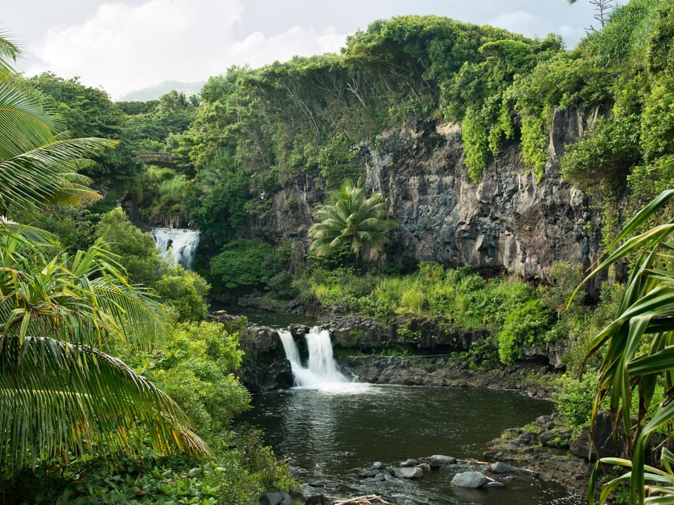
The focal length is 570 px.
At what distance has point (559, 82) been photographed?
62.2ft

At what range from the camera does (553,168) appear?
20.0 m

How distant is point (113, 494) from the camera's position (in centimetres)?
563

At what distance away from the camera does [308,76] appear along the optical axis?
32481mm

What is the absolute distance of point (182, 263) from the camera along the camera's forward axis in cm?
3288

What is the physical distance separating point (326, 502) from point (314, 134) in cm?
2671

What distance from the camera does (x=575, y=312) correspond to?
1875 centimetres

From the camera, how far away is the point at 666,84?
48.4 feet

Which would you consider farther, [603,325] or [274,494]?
[603,325]

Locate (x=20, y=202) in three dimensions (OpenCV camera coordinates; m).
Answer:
(-3.04, -0.48, 5.45)

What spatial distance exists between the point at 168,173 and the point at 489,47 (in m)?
26.6

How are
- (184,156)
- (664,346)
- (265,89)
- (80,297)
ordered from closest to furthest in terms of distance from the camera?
(664,346)
(80,297)
(265,89)
(184,156)

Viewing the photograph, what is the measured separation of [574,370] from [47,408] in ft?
49.4

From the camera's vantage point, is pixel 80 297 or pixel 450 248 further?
pixel 450 248

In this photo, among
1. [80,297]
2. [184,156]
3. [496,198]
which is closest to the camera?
[80,297]

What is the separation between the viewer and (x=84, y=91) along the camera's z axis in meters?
28.6

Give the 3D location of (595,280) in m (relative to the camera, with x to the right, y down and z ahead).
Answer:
(8.66, 0.95, 19.24)

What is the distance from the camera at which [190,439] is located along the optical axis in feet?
17.3

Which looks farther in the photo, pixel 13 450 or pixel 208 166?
pixel 208 166

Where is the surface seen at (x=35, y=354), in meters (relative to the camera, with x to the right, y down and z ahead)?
(-2.42, 0.81, 4.55)

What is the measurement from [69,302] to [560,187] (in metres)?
18.3

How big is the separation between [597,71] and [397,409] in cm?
1211

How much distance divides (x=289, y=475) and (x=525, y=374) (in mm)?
11535
